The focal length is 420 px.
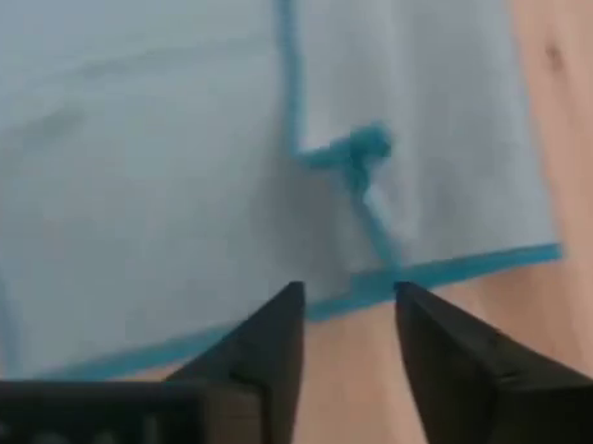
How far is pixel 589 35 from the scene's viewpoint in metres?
0.17

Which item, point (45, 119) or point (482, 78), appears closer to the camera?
point (45, 119)

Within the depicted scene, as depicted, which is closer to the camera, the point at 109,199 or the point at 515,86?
the point at 109,199

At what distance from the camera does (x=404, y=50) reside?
153mm

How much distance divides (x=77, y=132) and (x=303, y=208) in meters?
0.08

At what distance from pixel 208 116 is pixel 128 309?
68 millimetres

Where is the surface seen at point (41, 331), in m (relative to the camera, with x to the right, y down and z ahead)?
(-0.078, 0.034, 0.129)

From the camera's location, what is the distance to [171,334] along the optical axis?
0.13 m

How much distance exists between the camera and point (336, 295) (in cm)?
14.2

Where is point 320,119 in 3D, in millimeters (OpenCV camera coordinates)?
(8, -36, 146)

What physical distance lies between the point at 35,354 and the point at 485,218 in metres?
0.16

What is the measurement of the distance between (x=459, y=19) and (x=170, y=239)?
13.5 cm

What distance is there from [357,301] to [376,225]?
2.8 cm

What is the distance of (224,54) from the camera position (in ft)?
0.47

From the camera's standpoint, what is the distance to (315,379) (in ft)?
0.46

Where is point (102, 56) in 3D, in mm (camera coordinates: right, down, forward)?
(-63, -54, 137)

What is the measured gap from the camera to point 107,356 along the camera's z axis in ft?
0.43

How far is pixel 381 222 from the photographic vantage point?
147 millimetres

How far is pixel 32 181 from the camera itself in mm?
131

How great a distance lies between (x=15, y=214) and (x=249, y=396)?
11.8cm
